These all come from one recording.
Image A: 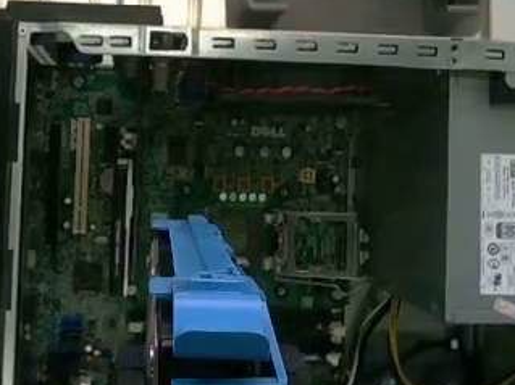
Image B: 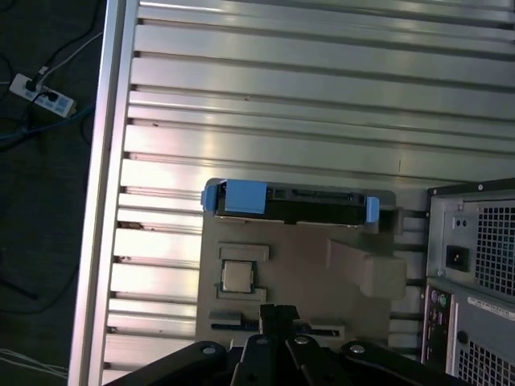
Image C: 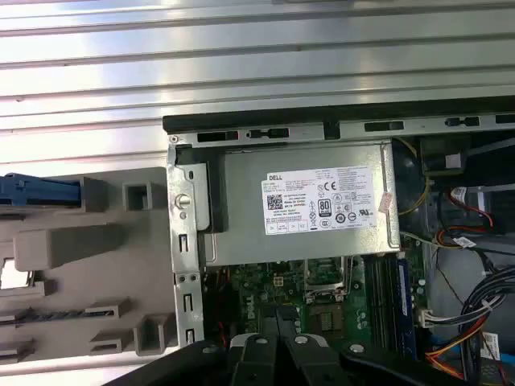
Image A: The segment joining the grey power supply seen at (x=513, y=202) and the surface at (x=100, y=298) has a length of 28.6 cm.
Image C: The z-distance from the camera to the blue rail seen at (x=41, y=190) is 27.0 cm.
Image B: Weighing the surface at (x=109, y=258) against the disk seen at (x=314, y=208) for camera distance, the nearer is the disk seen at (x=314, y=208).
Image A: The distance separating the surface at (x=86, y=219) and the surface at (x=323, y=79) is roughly 21.0 cm.
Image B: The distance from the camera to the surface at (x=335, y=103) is 37.5 cm.
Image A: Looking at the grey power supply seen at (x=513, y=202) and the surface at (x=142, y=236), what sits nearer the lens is the grey power supply seen at (x=513, y=202).
